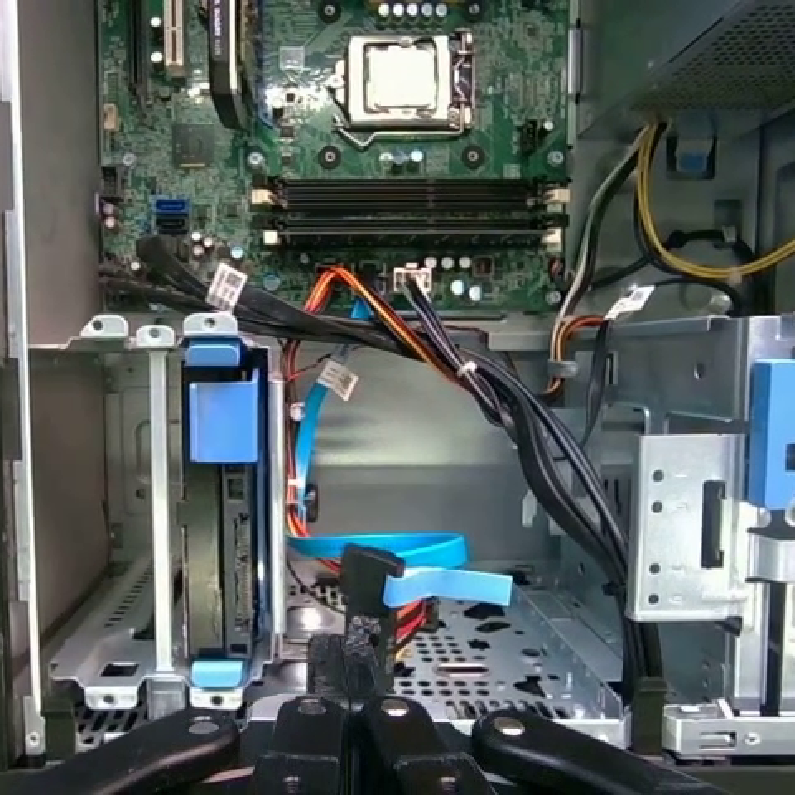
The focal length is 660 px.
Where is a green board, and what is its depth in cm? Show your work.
Pixel: (166, 144)
Opposite edges: (101, 155), (565, 155)
Apparent span = 565 - 101 = 464 px
Actual span ≈ 24.2 cm
Distance = focal length · actual span / apparent span = 660 · 24.2 / 464 = 34.4 cm
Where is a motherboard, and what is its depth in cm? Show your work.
Pixel: (292, 136)
Opposite edges: (101, 156), (567, 156)
Apparent span = 567 - 101 = 466 px
Actual span ≈ 24.3 cm
Distance = focal length · actual span / apparent span = 660 · 24.3 / 466 = 34.4 cm
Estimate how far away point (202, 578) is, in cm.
21.9
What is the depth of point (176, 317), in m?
0.350
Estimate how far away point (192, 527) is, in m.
0.217
